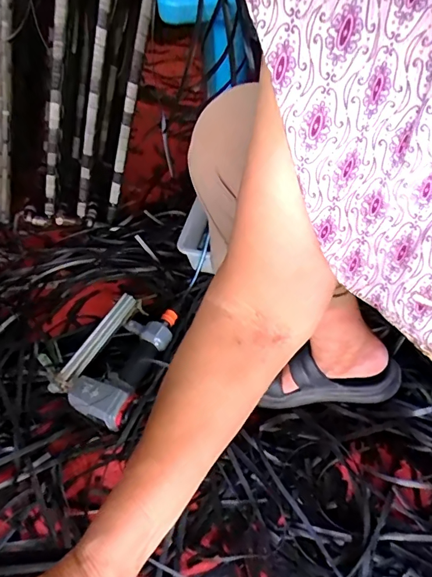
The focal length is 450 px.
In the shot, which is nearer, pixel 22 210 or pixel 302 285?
pixel 302 285

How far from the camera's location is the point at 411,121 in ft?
0.746

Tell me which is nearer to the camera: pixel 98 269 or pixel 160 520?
pixel 160 520

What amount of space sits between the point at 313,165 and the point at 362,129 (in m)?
0.030

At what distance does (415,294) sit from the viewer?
10.63 inches

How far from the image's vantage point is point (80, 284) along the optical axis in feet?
3.053

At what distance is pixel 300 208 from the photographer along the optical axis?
294 mm

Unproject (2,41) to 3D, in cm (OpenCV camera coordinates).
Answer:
(-37.3, -43.0, 78.2)

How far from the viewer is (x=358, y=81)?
21.7 cm

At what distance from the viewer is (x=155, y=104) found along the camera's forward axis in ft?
5.280

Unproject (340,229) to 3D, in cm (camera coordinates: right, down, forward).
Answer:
(7.8, -3.7, 28.1)

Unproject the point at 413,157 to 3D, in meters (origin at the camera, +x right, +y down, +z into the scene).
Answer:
(0.101, -0.067, 0.230)

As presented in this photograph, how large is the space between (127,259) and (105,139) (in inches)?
15.31

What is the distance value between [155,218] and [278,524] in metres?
0.694

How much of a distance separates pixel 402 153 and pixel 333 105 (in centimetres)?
4.7

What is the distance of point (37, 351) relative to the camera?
79.2 cm

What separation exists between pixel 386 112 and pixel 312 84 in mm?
41

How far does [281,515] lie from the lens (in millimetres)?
639

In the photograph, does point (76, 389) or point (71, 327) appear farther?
point (71, 327)

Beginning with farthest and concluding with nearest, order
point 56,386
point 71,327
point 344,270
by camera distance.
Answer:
point 71,327 > point 56,386 > point 344,270

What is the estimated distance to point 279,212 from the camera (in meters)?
0.298

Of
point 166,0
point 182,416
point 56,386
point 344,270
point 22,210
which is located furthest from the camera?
point 22,210

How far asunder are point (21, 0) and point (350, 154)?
0.752 meters
